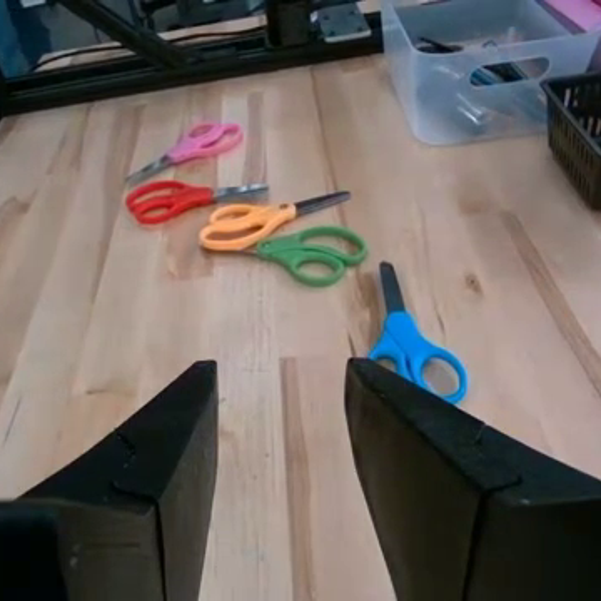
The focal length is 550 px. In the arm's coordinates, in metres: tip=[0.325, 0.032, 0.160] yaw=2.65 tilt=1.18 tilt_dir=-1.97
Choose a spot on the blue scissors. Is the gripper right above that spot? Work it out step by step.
Blue scissors: at (414, 349)
Where the gripper would land: below the image
Error right in the image ≈ 0.054 m
Error up in the image ≈ 0.142 m
Image right, in the arm's axes = (cos(yaw), sin(yaw)) = (cos(2.65), sin(2.65)) = (-0.882, 0.472)
Image up, in the arm's axes = (-sin(yaw), cos(yaw)) = (-0.472, -0.882)
Move = error right × image right + error up × image up = 0.054 × (-0.882, 0.472) + 0.142 × (-0.472, -0.882) = (-0.115, -0.100) m
Target = tip + move = (0.325, 0.032) + (-0.115, -0.100) = (0.210, -0.068) m
Length of the move = √((-0.115)² + (-0.100)²) = 0.152 m
Lined up (within 0.02 m)? 0.152 ≥ 0.02, so no
